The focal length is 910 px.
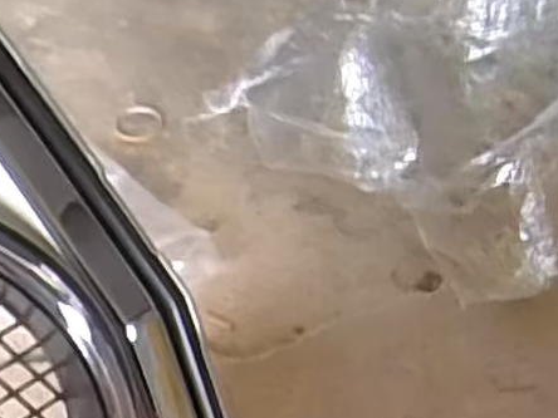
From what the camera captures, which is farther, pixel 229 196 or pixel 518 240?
pixel 229 196

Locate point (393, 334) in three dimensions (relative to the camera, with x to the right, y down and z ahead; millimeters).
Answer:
(148, 162, 1157)

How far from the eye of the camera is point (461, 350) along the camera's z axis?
3.722ft

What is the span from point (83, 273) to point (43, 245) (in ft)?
0.057

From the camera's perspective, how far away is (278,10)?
69.93 inches

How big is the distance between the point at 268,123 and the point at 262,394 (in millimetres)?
526

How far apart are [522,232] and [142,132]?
2.128 feet

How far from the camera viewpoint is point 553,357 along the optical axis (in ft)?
3.716

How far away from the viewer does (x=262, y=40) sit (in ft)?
5.611

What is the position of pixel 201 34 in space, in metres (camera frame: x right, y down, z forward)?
(-0.143, -0.321, 1.739)

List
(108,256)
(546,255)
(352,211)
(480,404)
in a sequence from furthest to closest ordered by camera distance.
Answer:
(352,211) → (546,255) → (480,404) → (108,256)

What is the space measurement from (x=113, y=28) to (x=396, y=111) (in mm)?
627

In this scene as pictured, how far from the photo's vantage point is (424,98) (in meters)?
1.562

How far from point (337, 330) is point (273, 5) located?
2.687 feet

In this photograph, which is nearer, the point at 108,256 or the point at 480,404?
the point at 108,256

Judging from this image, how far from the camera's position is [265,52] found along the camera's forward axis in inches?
64.78

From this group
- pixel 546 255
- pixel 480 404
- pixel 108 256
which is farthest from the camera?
pixel 546 255

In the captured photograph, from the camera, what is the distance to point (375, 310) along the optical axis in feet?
3.995

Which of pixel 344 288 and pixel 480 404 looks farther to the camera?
pixel 344 288

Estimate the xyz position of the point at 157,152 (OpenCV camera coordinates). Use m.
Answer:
(-0.196, -0.089, 1.498)

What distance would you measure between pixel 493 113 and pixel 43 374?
1.246m

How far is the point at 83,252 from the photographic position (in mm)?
340

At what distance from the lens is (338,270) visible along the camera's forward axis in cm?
128.5
